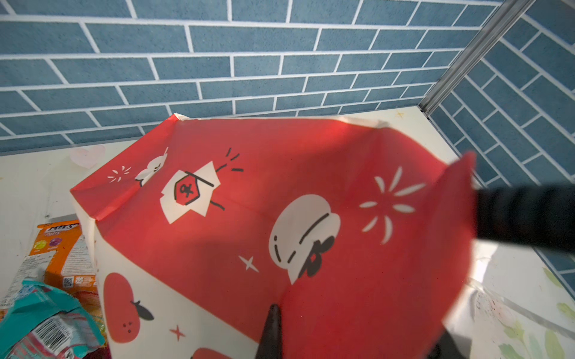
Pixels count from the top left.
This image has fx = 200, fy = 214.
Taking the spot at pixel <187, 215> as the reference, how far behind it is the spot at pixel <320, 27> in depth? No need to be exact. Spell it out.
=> nine inches
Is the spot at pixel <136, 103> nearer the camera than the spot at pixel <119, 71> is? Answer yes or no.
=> no
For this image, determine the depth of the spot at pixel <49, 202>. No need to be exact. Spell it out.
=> twelve inches
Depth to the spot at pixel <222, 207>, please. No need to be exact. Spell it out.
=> five inches
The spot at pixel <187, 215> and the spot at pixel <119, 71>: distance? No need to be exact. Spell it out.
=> thirteen inches
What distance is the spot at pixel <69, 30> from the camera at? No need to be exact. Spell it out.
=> ten inches
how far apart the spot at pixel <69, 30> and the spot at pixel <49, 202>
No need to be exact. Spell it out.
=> nine inches
